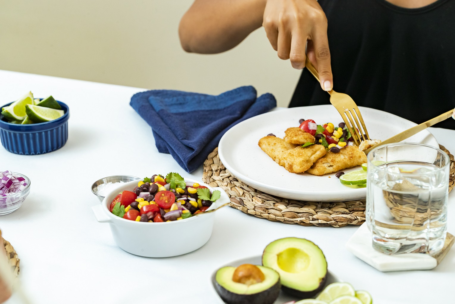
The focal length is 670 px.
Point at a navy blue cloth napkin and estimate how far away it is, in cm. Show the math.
Pixel: (196, 119)
Opposite edges: (151, 127), (276, 105)
Span in the image = sqrt((276 - 151)^2 + (127 - 105)^2) = 127 px
Real span: about 17.9 cm
Distance from the camera = focal length * real span / span in the image = 670 * 17.9 / 127 = 94.4 cm
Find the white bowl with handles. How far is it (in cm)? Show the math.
Pixel: (158, 231)
Opposite edges: (97, 219), (211, 229)
Span in the image = sqrt((211 - 97)^2 + (229 - 219)^2) = 114 px
Real span: about 11.0 cm
Distance from the camera = focal length * real span / span in the image = 670 * 11.0 / 114 = 64.6 cm
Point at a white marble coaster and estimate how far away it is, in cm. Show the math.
Pixel: (383, 259)
Opposite edges: (346, 243), (432, 268)
Span in the image = sqrt((432 - 346)^2 + (268 - 243)^2) = 90 px
Real span: about 8.3 cm
Distance from the camera = focal length * real span / span in the image = 670 * 8.3 / 90 = 61.8 cm
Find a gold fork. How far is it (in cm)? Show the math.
Pixel: (345, 110)
Opposite edges: (306, 57), (367, 139)
Span in the image = sqrt((367 - 306)^2 + (139 - 57)^2) = 102 px
Real span: about 12.8 cm
Distance from the camera = focal length * real span / span in the image = 670 * 12.8 / 102 = 84.1 cm
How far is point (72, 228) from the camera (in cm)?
69.6
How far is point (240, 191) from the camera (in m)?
0.749
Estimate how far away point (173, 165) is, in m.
0.840
